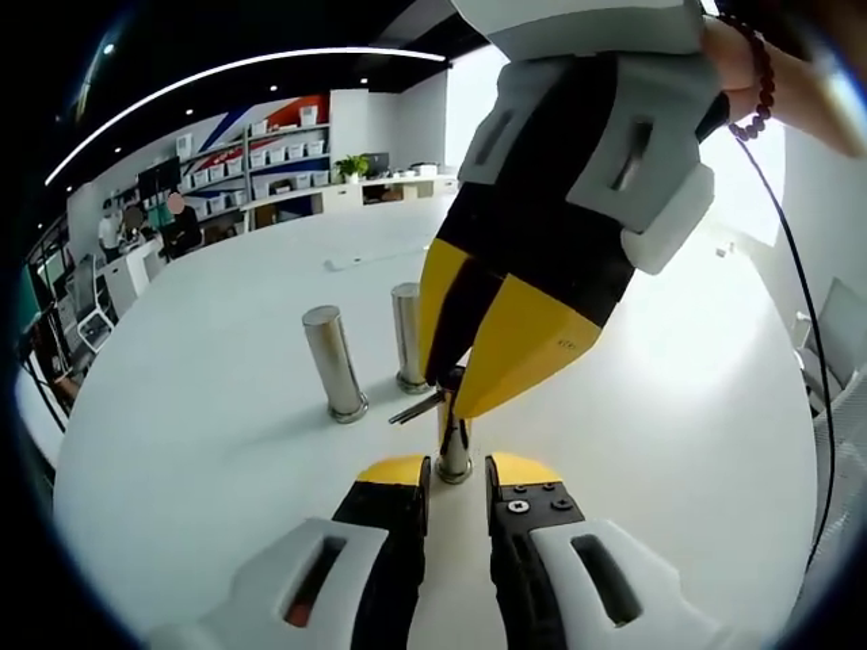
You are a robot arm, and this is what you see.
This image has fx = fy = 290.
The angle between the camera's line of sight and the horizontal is 31 deg.
